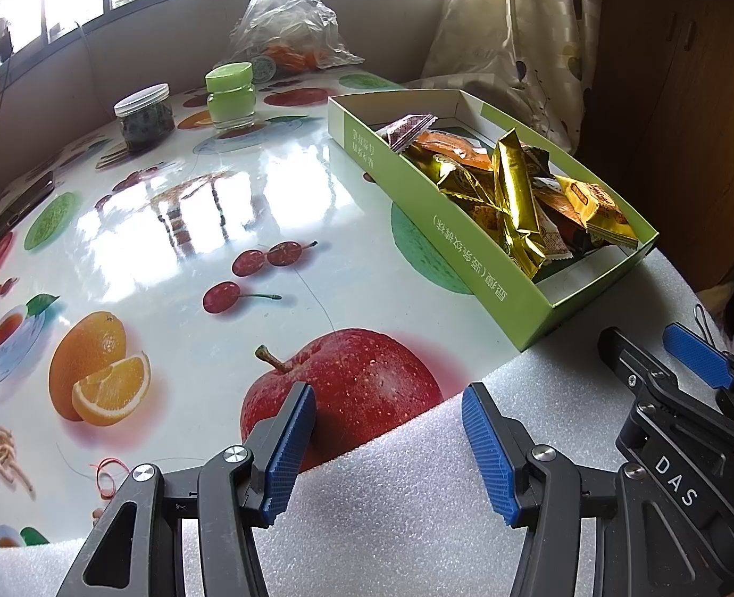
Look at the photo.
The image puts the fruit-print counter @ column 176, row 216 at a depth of 19.5 cm.
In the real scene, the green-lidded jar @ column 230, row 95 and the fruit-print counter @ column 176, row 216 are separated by 16.8 cm, point to point.
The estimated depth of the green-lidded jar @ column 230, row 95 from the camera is 26.8 cm.
